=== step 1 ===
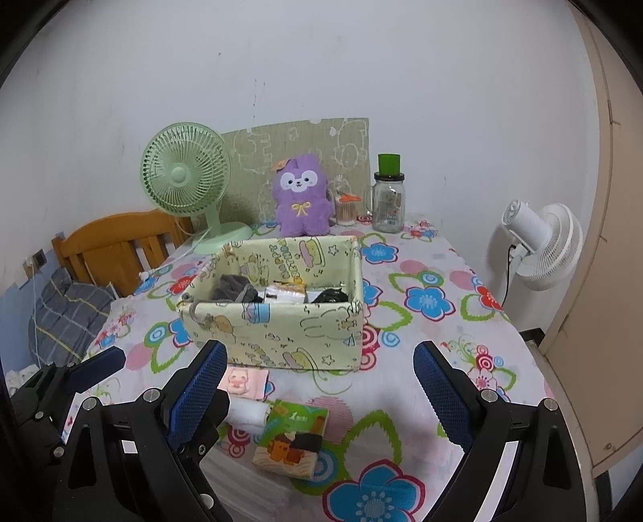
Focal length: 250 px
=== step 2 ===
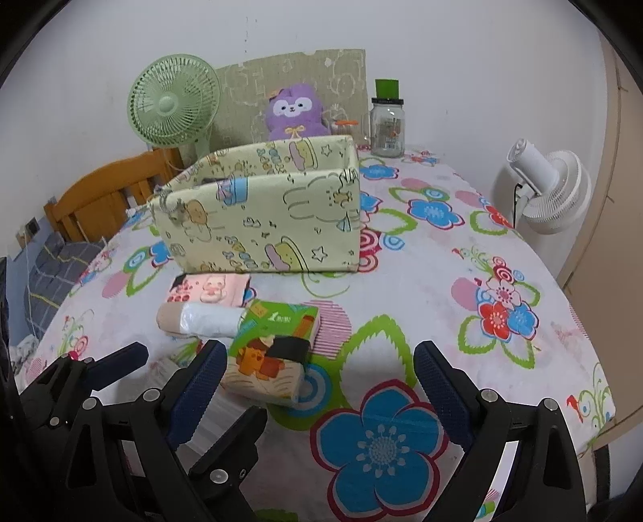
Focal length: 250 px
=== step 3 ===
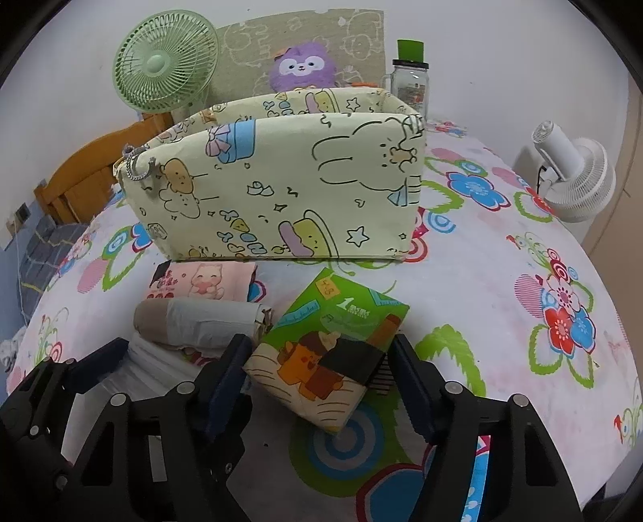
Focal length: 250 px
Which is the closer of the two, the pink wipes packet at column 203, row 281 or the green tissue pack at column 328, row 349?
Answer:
the green tissue pack
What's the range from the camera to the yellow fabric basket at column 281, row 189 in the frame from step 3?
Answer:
approx. 0.125 m
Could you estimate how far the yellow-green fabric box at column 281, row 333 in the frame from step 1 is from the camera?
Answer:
approx. 0.231 m
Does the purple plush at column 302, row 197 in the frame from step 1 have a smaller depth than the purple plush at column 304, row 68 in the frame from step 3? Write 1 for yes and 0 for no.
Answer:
0
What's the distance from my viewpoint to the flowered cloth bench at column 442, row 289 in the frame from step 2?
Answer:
approx. 0.203 m
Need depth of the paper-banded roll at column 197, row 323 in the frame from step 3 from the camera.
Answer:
approx. 0.126 m
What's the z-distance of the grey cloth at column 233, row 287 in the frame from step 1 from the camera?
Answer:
approx. 0.301 m
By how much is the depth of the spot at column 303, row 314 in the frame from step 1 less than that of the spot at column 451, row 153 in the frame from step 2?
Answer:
0.376 m
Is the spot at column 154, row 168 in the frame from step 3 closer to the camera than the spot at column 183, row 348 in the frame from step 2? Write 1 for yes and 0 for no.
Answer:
1
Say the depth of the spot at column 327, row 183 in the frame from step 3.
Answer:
approx. 0.122 m
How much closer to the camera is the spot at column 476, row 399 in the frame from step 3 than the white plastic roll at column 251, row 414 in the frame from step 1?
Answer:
0.143 m
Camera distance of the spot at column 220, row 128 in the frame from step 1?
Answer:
approx. 0.563 m
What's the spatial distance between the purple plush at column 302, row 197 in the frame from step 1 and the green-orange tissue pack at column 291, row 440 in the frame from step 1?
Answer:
approx. 0.498 m
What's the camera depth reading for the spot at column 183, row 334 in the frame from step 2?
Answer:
approx. 0.188 m
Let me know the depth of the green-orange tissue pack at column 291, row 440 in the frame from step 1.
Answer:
approx. 0.174 m
